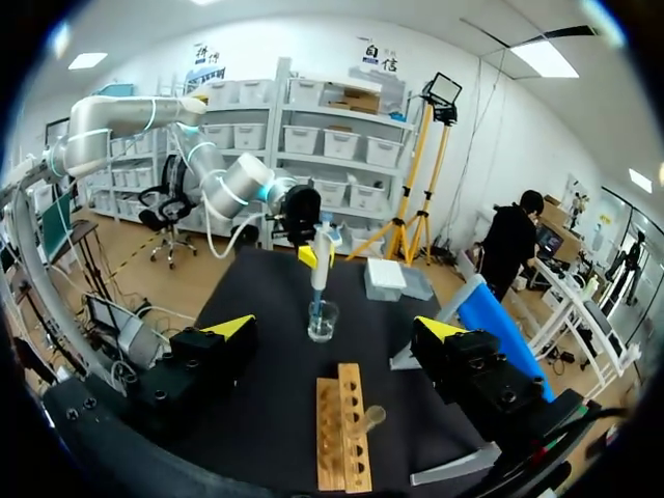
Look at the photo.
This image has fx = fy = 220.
Query: Which sits closer to the camera, the spot at (437,249) or the spot at (242,163), in this frame?
Result: spot at (242,163)
Query: How far is the tube at (369,417) from where the picture was taken, in feet? Digits only.
Result: 0.6
Query: quick q: the spot at (273,92) farther from cam than the spot at (211,296)?
Result: yes
